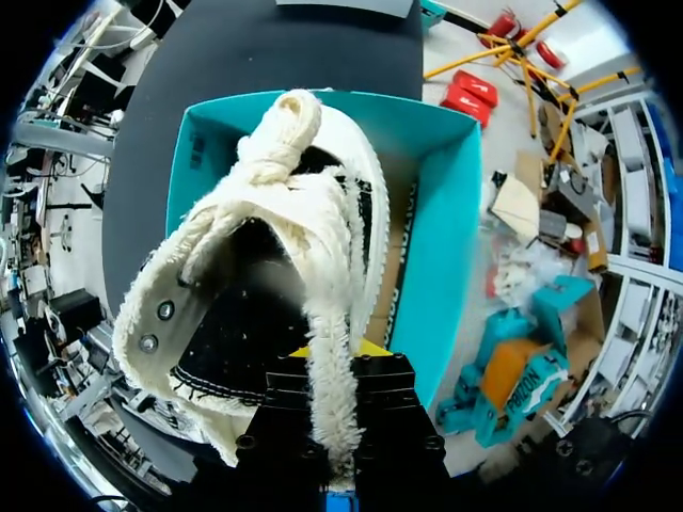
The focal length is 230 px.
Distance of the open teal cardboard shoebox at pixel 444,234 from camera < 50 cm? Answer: yep
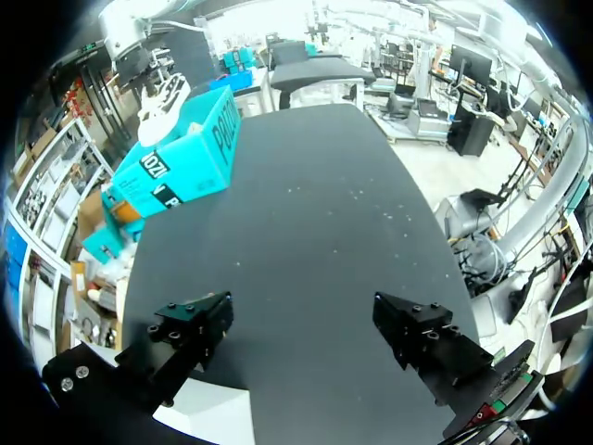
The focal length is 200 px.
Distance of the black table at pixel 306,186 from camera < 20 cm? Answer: nope
